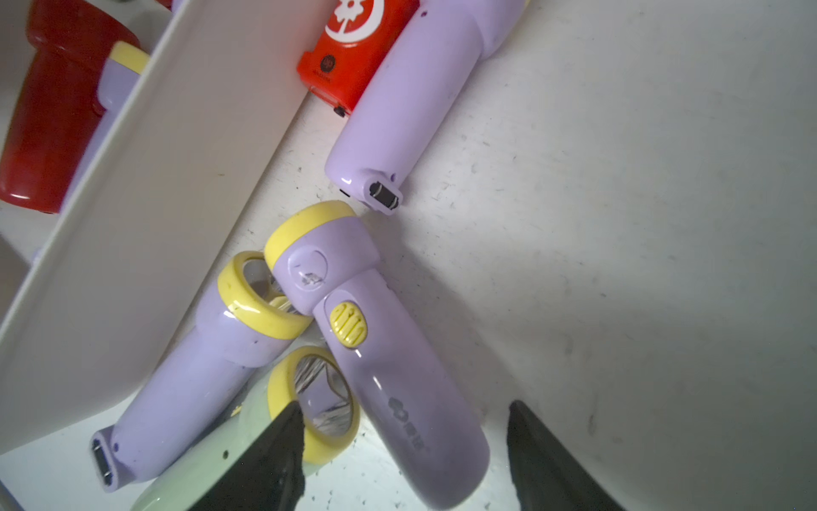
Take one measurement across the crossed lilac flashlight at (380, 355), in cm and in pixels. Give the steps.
Physical size ~ 3.5 cm
Opposite edges: (344, 377), (421, 332)
Size in the image = sqrt((421 - 344)**2 + (377 - 332)**2) = 89 px
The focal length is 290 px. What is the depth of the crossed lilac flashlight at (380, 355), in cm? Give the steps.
Depth = focal length * physical size / size in the image = 290 * 3.5 / 89 = 11.4 cm
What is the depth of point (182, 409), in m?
0.135
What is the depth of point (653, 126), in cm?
13.2
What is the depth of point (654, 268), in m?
0.126
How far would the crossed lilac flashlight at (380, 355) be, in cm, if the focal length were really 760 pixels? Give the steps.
Depth = focal length * physical size / size in the image = 760 * 3.5 / 89 = 29.9 cm
